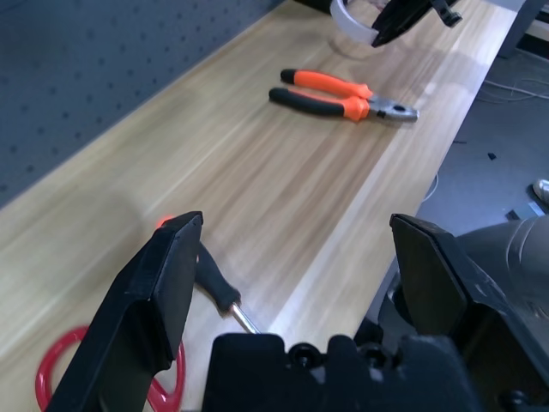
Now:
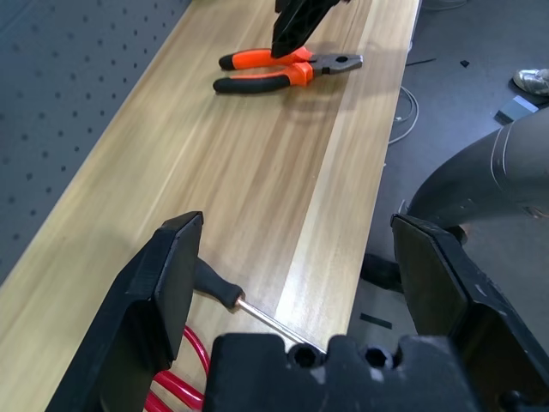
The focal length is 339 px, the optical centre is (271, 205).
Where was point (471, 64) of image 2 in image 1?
[497, 159]
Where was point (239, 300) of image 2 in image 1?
[234, 306]
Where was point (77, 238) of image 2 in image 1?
[89, 191]
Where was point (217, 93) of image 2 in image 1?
[270, 101]
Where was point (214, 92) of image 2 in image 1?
[268, 98]
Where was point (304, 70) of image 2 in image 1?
[361, 107]
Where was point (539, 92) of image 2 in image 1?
out of view
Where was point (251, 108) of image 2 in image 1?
[299, 125]
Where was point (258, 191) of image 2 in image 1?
[283, 205]
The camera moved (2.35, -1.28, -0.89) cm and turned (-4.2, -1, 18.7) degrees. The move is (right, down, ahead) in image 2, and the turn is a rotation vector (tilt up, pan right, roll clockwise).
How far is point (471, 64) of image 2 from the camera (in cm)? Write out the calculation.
Same point in image 1: (497, 159)
Lens distortion: small
Corrected for the turn = (497, 159) rotated by (4.2, 1, -18.7) degrees = (479, 59)
Parallax in x = 479 - 471 = 8 px, too small to triangulate
Depth: about 111.6 cm
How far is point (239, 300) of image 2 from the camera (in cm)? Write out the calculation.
Same point in image 1: (234, 306)
Lens distortion: small
Corrected for the turn = (234, 306) rotated by (4.2, 1, -18.7) degrees = (270, 285)
Parallax in x = 270 - 239 = 31 px
Pixels from centre = 270 - 271 = -1 px
Depth = (focal length * move right - pixels from centre * move ahead) / parallax = (339 * 2.35 - (-1) * (-0.89)) / 31 = (796.65 - 0.89) / 31 = 795.76 / 31 = 25.7 cm
